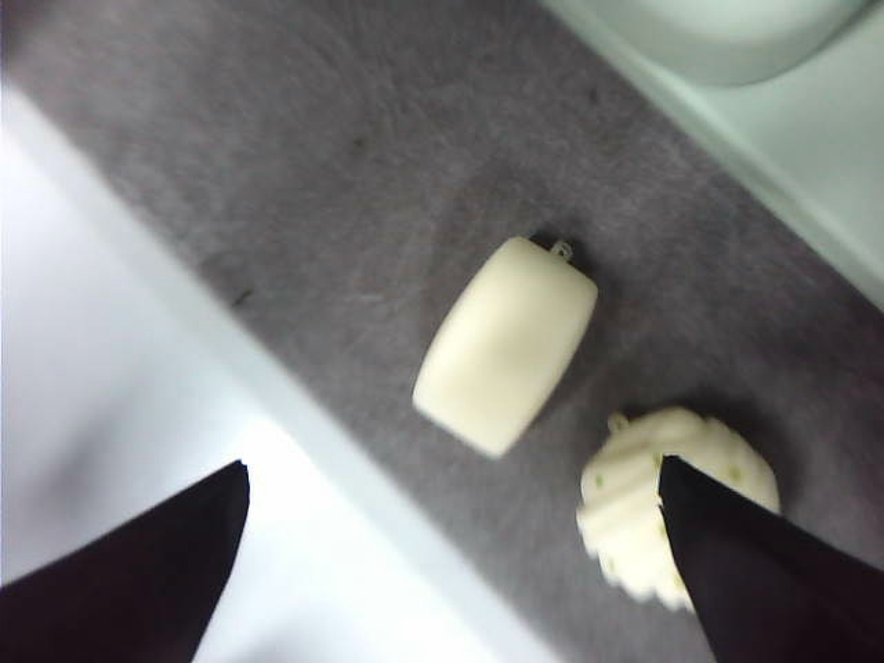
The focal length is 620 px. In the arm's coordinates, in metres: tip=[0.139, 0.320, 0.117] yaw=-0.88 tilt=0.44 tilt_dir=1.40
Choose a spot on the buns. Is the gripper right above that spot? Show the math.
Buns: pixel (507, 347)
Going straight down, the gripper lands at: (512, 426)
Error right in the picture: about -0.001 m
Error up in the picture: about 0.023 m
Picture right, in the arm's axes = (cos(yaw), sin(yaw)) = (cos(-0.88), sin(-0.88)) = (0.637, -0.771)
Picture up, in the arm's axes = (-sin(yaw), cos(yaw)) = (0.771, 0.637)
Move = error right * picture right + error up * picture up = -0.001 * (0.637, -0.771) + 0.023 * (0.771, 0.637) = (0.017, 0.015) m
New position = tip + move = (0.139, 0.320) + (0.017, 0.015) = (0.156, 0.335) m
Distance to move = sqrt(0.017^2 + 0.015^2) = 0.023 m
Lined up (within 0.02 m)? 0.023 >= 0.02, so no
